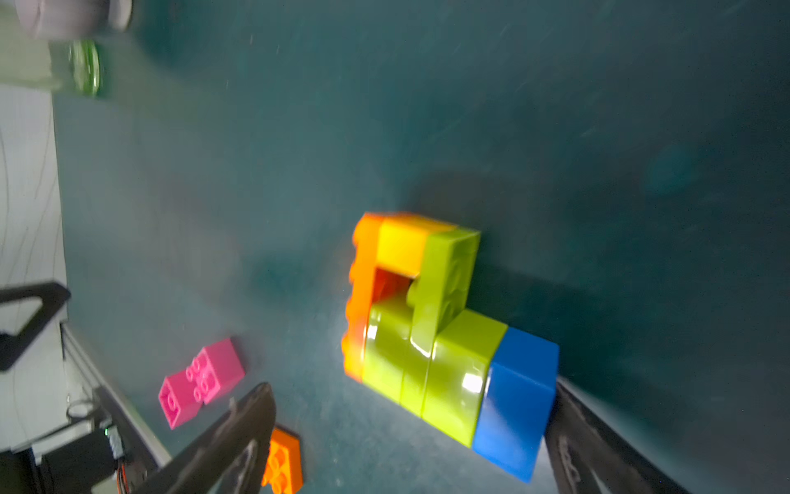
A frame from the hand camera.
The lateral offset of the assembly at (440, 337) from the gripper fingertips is 12 millimeters to the right.
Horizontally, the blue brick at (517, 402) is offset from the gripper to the right.
